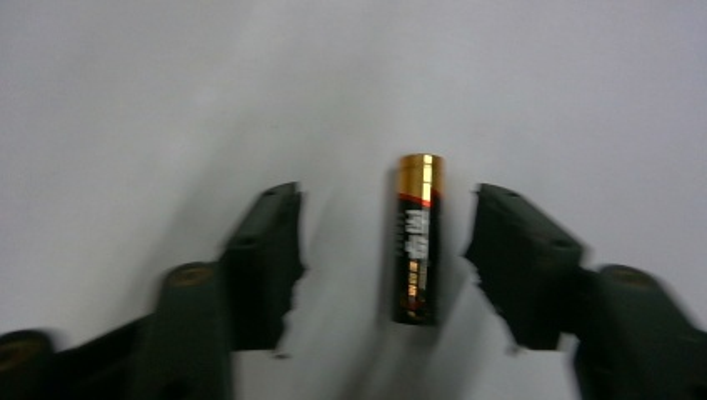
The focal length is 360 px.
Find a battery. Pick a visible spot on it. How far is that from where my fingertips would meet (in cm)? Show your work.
Where the fingertips would meet: pixel (384, 224), depth ≈ 11.4 cm
Battery: pixel (421, 179), depth ≈ 10.7 cm
Ahead = object depth - fingertip depth = 10.7 - 11.4 = -0.7 cm
Right of the fingertips ≈ 1.0 cm
Down from the fingertips ≈ -1.4 cm
Distance = √(ahead² + right² + down²) = √((-0.7)² + 1.0² + (-1.4)²) = 1.9 cm
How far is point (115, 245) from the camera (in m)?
0.115
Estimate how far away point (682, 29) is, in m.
0.130
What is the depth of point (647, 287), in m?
0.061
